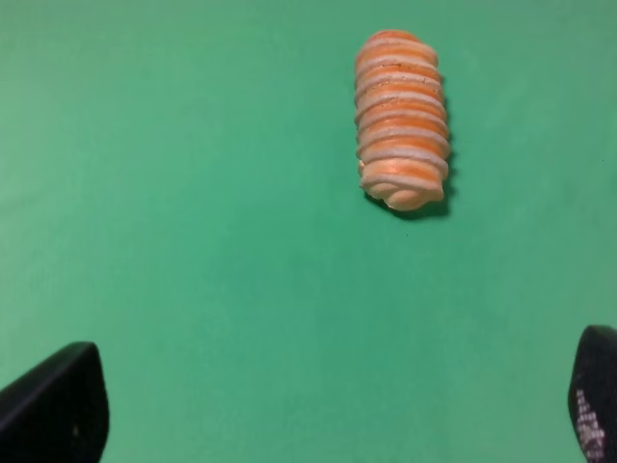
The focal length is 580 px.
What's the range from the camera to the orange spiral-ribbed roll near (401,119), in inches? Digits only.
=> 15.5
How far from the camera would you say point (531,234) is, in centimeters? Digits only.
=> 39.5
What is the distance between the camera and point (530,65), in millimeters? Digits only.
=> 471
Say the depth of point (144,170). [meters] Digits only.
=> 0.428
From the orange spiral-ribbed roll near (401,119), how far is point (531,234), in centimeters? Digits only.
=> 11.7
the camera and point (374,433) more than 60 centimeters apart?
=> no
